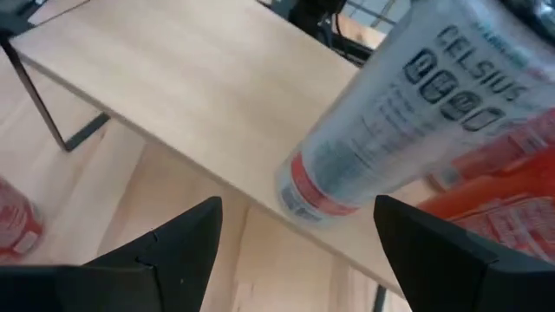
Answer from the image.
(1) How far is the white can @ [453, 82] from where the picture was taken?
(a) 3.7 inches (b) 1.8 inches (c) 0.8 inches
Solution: (a) 3.7 inches
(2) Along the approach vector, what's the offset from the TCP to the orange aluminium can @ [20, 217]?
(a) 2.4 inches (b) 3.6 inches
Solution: (b) 3.6 inches
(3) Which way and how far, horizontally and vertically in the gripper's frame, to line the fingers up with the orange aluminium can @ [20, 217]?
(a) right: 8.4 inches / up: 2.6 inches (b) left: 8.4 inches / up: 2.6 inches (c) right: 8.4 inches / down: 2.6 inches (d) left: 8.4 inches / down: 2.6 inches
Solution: (d) left: 8.4 inches / down: 2.6 inches
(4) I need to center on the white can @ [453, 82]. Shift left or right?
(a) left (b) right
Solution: (b) right
